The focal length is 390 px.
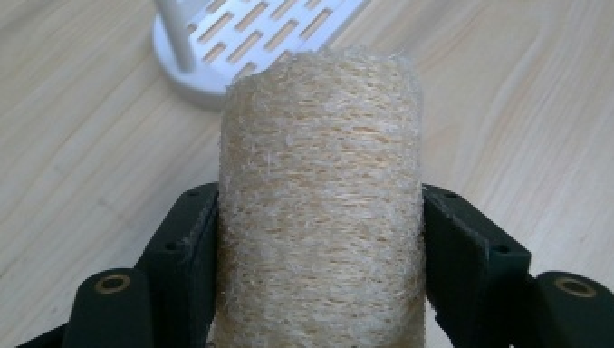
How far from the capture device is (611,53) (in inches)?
7.92

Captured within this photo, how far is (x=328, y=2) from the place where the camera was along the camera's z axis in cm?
19.7

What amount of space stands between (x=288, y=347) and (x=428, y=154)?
0.428 ft

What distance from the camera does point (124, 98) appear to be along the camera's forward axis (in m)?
0.17

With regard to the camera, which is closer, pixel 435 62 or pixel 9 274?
pixel 9 274

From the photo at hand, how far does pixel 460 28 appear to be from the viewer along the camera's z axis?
0.20 meters

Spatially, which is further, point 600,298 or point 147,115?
point 147,115

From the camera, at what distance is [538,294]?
2.54 inches

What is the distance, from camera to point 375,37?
0.19 m

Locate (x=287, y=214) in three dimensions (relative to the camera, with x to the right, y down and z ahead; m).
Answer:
(-0.003, 0.007, 0.064)

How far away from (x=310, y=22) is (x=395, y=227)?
5.90 inches

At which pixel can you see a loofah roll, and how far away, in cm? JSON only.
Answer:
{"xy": [319, 243], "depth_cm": 6.3}

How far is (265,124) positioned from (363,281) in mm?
31

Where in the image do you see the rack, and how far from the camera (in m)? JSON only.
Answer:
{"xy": [261, 26], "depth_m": 0.190}

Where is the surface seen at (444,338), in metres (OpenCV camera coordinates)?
(0.051, 0.061, 0.147)

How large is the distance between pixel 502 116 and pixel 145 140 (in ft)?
0.52

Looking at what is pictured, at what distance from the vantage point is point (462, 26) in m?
0.20

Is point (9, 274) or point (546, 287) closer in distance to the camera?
point (546, 287)

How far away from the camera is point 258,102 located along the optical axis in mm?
70
